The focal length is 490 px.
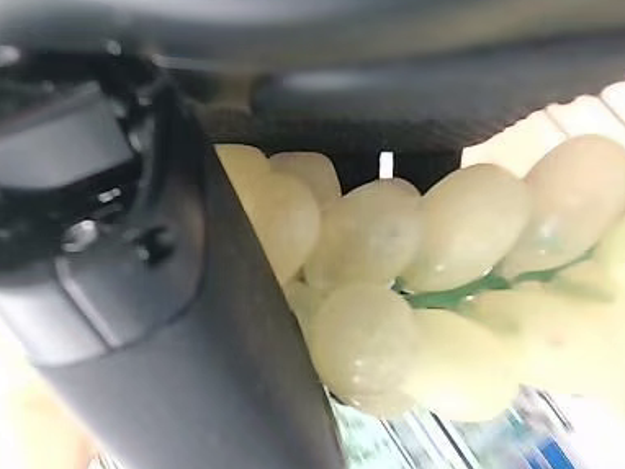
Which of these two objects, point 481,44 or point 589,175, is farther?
point 589,175

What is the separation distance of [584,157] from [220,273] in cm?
8.5

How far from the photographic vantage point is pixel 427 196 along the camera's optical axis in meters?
0.102

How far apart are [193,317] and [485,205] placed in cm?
6.5

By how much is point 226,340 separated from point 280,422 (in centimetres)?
2.1

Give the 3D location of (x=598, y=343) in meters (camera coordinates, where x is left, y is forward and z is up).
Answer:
(-0.058, 0.102, -0.023)

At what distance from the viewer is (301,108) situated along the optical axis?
0.227 feet

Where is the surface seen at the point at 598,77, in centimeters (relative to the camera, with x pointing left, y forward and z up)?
(-3.6, 6.9, 2.0)

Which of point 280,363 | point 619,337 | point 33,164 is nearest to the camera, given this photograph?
point 33,164

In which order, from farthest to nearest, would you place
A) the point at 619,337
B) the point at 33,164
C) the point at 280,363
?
the point at 619,337
the point at 280,363
the point at 33,164

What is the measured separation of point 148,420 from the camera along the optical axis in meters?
0.063

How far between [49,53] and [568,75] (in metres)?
0.062

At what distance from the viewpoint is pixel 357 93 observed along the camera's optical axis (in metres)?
0.067

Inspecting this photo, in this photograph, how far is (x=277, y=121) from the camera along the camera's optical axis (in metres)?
0.079

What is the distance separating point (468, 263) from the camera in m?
0.102

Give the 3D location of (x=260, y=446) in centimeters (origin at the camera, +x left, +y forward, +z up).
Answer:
(0.8, 7.4, -3.4)

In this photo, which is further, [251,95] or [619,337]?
[619,337]

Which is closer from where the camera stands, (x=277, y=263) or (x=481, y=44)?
(x=481, y=44)

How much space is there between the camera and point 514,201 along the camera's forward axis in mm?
102

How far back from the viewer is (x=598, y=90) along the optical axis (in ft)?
0.236

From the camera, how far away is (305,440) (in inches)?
3.18

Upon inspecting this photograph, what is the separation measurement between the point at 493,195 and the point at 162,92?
2.68 inches

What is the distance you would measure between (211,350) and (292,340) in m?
0.019
